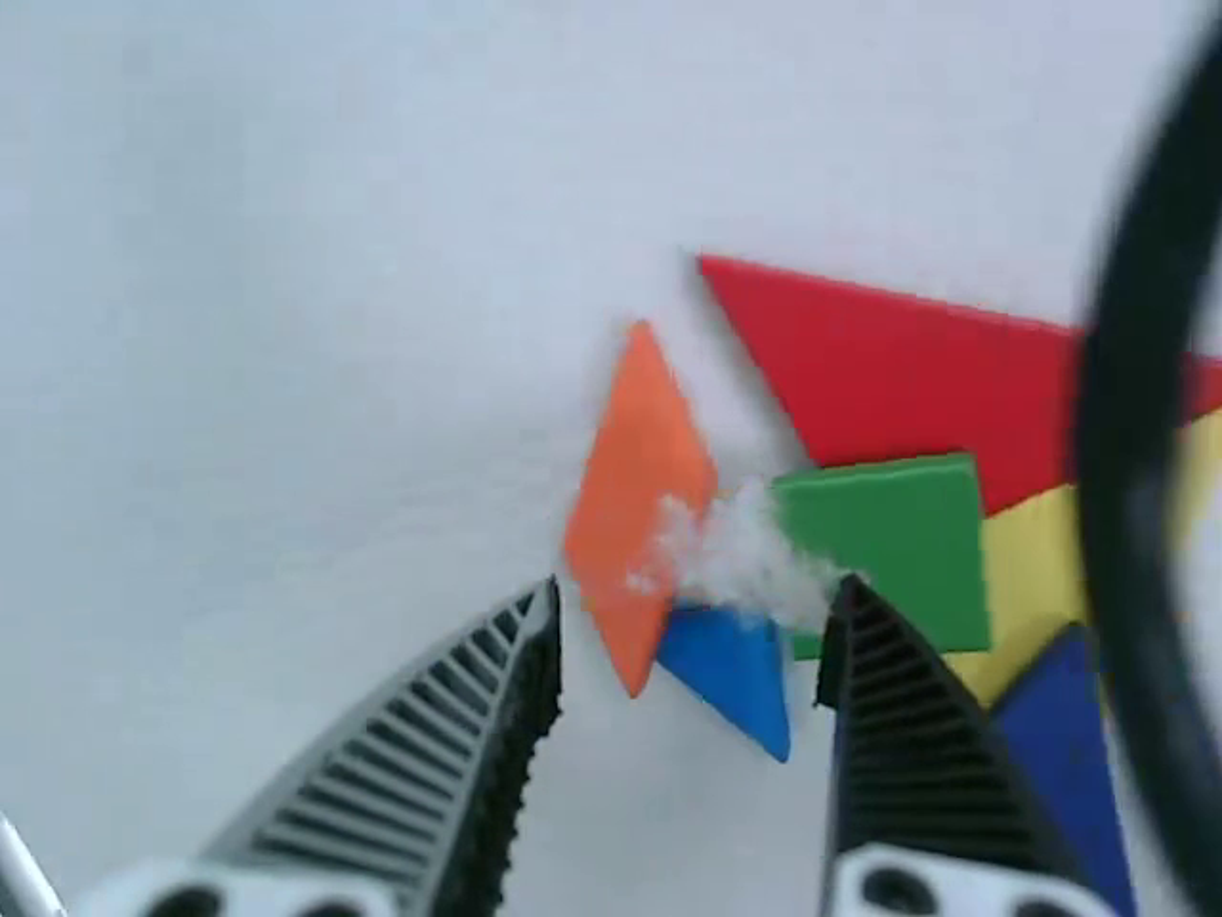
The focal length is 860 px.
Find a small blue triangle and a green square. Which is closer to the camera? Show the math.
Small blue triangle: at (736, 673), depth ≈ 18.1 cm
Green square: at (898, 545), depth ≈ 15.5 cm
Compare the depths: 15.5 < 18.1
Closer: green square
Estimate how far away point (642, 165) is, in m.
0.163
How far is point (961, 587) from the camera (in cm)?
15.3
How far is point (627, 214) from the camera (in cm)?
16.7
